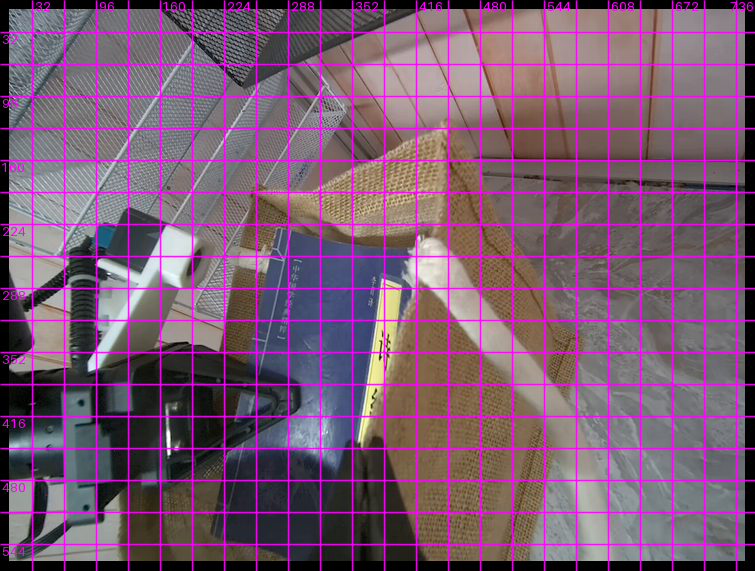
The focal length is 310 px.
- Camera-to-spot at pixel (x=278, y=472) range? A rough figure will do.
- 17 centimeters
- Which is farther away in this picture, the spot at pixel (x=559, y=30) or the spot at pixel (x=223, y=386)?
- the spot at pixel (x=559, y=30)
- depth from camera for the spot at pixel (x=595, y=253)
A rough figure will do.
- 29 centimeters
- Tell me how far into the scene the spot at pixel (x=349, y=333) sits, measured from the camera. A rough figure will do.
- 17 centimeters
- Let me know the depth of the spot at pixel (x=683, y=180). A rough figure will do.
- 28 centimeters
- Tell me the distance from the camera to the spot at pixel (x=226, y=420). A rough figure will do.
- 19 centimeters
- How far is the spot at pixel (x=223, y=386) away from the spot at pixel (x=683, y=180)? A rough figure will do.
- 40 centimeters
